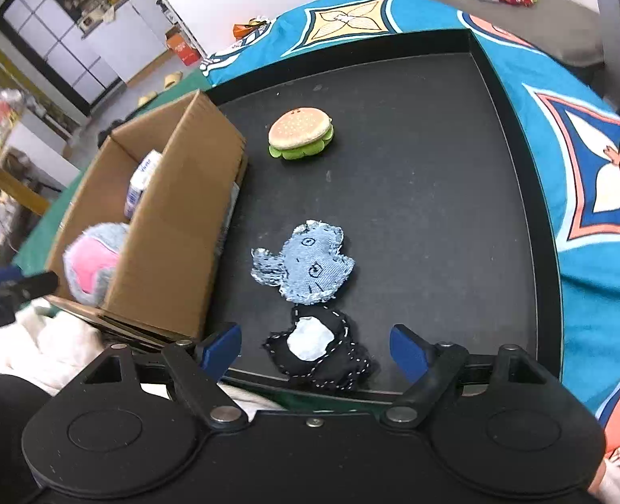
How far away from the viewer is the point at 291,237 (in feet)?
0.778

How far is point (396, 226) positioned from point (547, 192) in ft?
0.417

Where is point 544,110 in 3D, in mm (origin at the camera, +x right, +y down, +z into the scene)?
(216, -133, 190)

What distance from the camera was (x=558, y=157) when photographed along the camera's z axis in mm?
173

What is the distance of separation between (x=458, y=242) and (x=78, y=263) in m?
0.303

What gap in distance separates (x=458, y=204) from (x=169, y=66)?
8.154 feet

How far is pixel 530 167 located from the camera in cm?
15.8

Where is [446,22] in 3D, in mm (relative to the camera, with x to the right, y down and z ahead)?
(185, -316, 289)

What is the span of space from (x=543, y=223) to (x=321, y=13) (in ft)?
1.670

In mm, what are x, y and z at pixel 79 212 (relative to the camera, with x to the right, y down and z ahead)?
(-240, -42, 242)

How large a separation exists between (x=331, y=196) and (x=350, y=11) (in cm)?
39.3

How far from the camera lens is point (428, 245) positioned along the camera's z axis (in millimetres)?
194

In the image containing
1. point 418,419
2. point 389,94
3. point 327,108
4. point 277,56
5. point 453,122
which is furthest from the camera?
point 277,56

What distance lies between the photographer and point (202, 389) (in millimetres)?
65

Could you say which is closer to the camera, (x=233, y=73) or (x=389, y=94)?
(x=389, y=94)

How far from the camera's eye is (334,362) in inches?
6.63

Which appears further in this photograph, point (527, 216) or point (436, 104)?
point (436, 104)

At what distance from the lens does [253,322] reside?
21.6 cm

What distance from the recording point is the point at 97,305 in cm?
20.7

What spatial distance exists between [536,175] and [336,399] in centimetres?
19.2

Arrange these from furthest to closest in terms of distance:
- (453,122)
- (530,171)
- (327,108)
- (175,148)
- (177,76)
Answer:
(177,76) → (327,108) → (453,122) → (175,148) → (530,171)

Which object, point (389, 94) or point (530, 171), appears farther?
point (389, 94)

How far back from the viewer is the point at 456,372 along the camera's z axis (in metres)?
0.071
